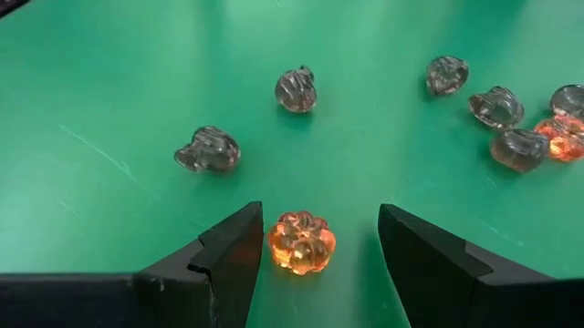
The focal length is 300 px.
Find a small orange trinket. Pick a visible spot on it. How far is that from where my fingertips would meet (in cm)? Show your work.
Where the fingertips would meet: pixel (324, 215), depth: about 10.9 cm
Small orange trinket: pixel (301, 237), depth: about 9.8 cm
Ahead = object depth - fingertip depth = 9.8 - 10.9 = -1.1 cm
Right of the fingertips: about -0.9 cm
Down from the fingertips: about 0.6 cm
Total distance = sqrt(ahead^2 + right^2 + down^2) = sqrt((-1.1)^2 + (-0.9)^2 + 0.6^2) = 1.5 cm
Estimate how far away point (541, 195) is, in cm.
12.5
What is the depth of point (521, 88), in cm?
16.8
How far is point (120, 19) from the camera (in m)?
0.199
